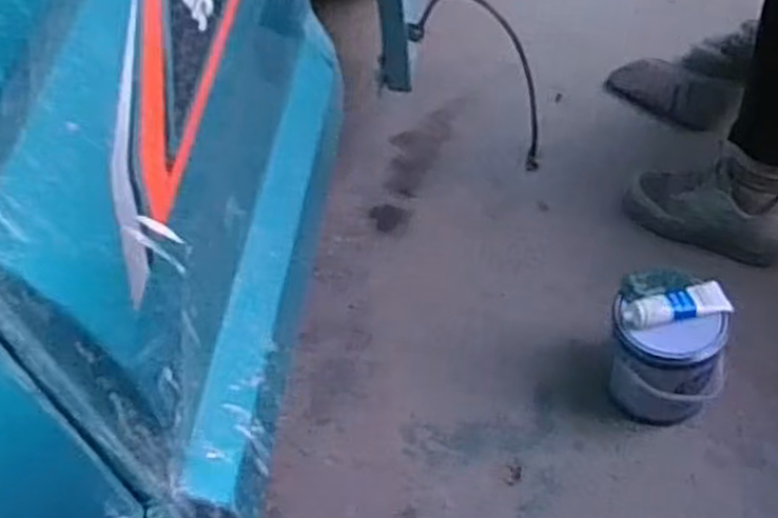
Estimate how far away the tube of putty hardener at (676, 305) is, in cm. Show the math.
Opposite edges: (619, 318), (728, 298)
Actual span ~ 14.5 cm
Apparent span = sqrt((728 - 619)**2 + (318 - 298)**2) = 111 px
Focal length ~ 830 px
Depth = focal length * actual span / apparent span = 830 * 14.5 / 111 = 108.4 cm
